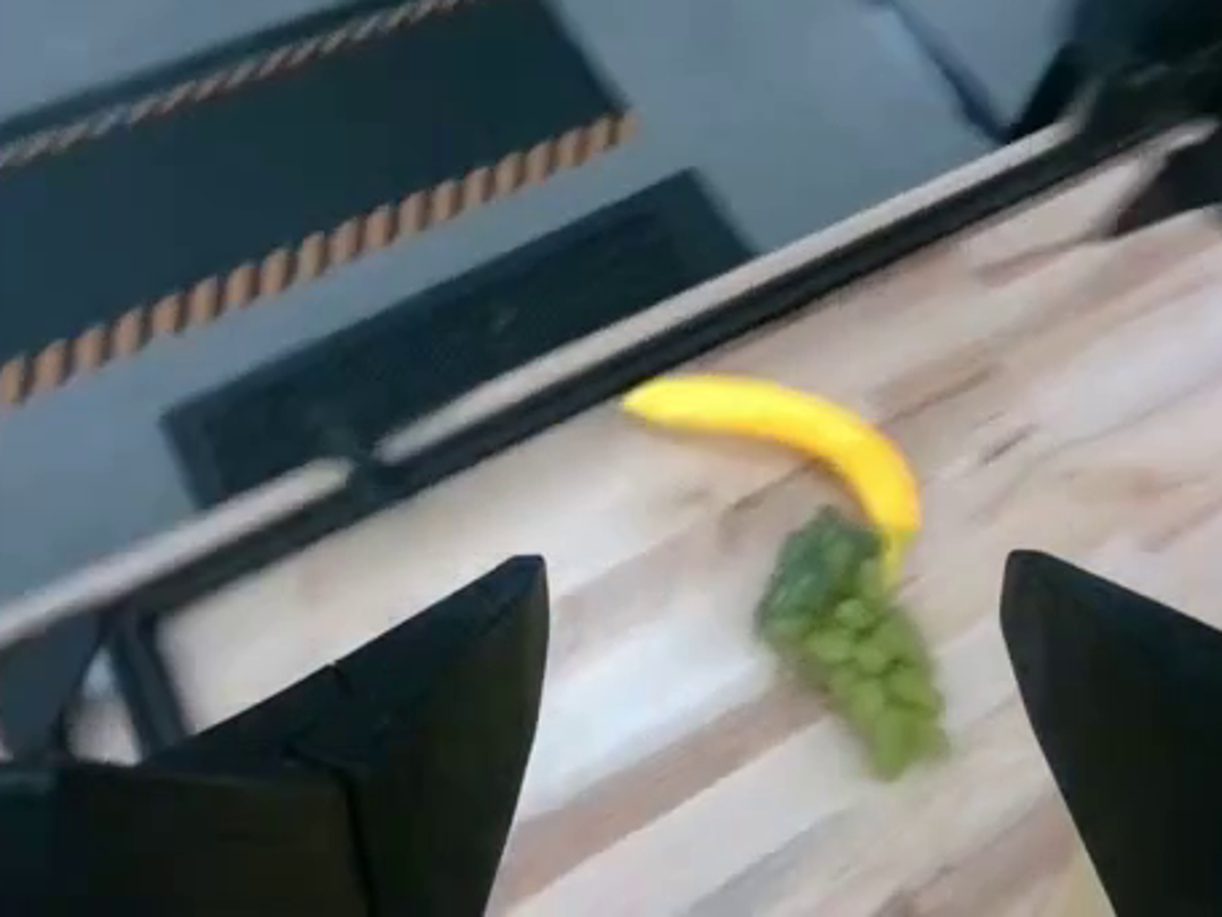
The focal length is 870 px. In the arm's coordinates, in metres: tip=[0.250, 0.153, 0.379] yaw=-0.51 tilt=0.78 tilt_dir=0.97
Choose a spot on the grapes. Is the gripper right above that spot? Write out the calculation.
Grapes: at (853, 639)
Spot straight below the gripper: (654, 783)
Offset right in the image: about 0.102 m
Offset up in the image: about 0.068 m
Image right, in the arm's axes = (cos(yaw), sin(yaw)) = (cos(-0.51), sin(-0.51)) = (0.873, -0.488)
Image up, in the arm's axes = (-sin(yaw), cos(yaw)) = (0.488, 0.873)
Move = offset right * image right + offset up * image up = 0.102 * (0.873, -0.488) + 0.068 * (0.488, 0.873) = (0.122, 0.010) m
Target = tip + move = (0.250, 0.153) + (0.122, 0.010) = (0.372, 0.163) m
Length of the move = sqrt(0.122^2 + 0.010^2) = 0.122 m
Lined up (within 0.02 m)? 0.122 >= 0.02, so no
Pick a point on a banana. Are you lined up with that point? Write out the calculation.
Banana: at (786, 435)
Spot straight below the gripper: (654, 783)
Offset right in the image: about 0.074 m
Offset up in the image: about 0.193 m
Image right, in the arm's axes = (cos(yaw), sin(yaw)) = (cos(-0.51), sin(-0.51)) = (0.873, -0.488)
Image up, in the arm's axes = (-sin(yaw), cos(yaw)) = (0.488, 0.873)
Move = offset right * image right + offset up * image up = 0.074 * (0.873, -0.488) + 0.193 * (0.488, 0.873) = (0.159, 0.132) m
Target = tip + move = (0.250, 0.153) + (0.159, 0.132) = (0.409, 0.285) m
Length of the move = sqrt(0.159^2 + 0.132^2) = 0.207 m
Lined up (within 0.02 m)? 0.207 >= 0.02, so no
